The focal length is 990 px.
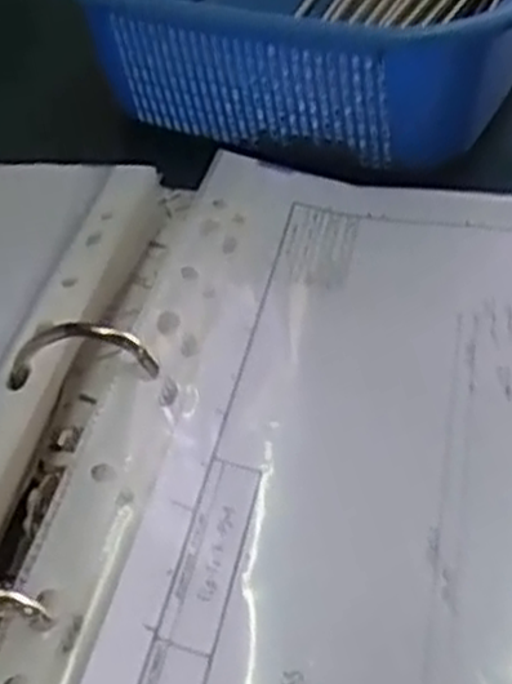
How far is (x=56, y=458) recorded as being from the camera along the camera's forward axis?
304 millimetres

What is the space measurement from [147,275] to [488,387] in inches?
5.50

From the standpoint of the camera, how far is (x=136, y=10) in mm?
383

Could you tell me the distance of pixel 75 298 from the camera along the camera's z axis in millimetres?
312

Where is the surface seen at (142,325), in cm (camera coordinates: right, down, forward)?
(-3.2, -0.5, 28.8)

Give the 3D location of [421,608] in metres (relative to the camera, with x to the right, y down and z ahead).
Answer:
(0.039, 0.063, 0.231)

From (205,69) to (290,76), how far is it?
0.036 meters

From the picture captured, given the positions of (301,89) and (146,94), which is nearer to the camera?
(301,89)

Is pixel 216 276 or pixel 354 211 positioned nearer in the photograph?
pixel 216 276

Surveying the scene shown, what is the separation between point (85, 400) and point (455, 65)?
177mm

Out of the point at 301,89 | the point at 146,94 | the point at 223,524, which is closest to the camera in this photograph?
the point at 223,524

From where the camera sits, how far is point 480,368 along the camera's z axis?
0.936 ft

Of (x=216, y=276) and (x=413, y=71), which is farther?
(x=413, y=71)

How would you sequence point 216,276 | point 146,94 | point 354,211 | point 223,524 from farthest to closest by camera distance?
point 146,94 > point 354,211 > point 216,276 > point 223,524

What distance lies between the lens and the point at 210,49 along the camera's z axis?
0.382 m

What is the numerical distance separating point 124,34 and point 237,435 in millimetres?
201

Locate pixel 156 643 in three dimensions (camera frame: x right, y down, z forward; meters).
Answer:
(-0.022, 0.066, 0.221)

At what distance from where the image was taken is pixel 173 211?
1.279ft

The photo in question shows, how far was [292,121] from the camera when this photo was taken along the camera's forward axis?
1.295 feet

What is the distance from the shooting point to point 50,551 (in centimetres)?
23.0

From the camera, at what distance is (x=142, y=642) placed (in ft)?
0.723

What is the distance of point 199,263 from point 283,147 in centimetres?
11.2
